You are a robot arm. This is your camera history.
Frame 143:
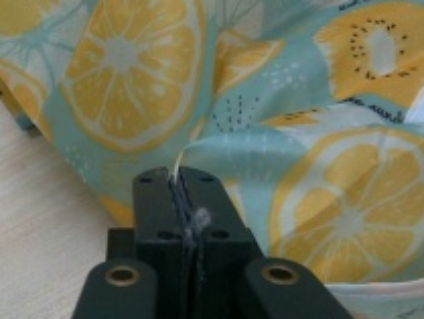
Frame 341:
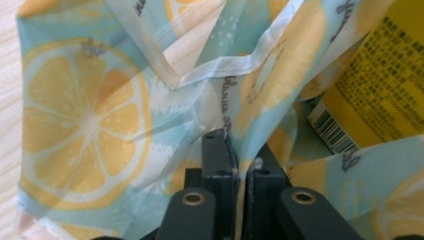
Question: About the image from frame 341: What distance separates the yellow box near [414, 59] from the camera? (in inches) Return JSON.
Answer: {"result_in": 3.4}

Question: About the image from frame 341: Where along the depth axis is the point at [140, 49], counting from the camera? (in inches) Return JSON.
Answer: {"result_in": 6.4}

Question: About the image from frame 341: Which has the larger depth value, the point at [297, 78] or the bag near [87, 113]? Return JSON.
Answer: {"result": "bag near [87, 113]"}

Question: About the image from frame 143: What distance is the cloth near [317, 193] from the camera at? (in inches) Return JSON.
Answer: {"result_in": 5.1}

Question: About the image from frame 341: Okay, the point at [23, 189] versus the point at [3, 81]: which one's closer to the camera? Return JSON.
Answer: {"result": "point at [23, 189]"}

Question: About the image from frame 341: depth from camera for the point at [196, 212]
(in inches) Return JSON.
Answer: {"result_in": 2.6}

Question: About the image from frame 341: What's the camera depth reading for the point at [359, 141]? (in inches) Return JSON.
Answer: {"result_in": 4.3}

